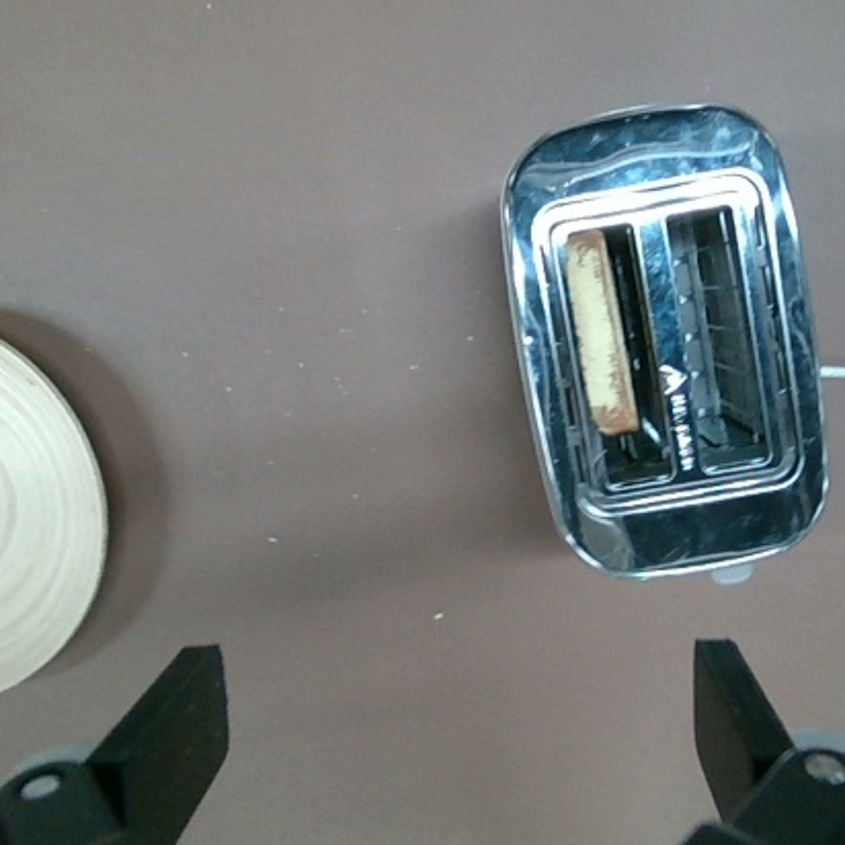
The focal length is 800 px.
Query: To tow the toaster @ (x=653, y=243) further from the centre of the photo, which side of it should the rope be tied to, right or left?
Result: Right
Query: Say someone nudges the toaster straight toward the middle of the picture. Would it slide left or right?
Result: Left
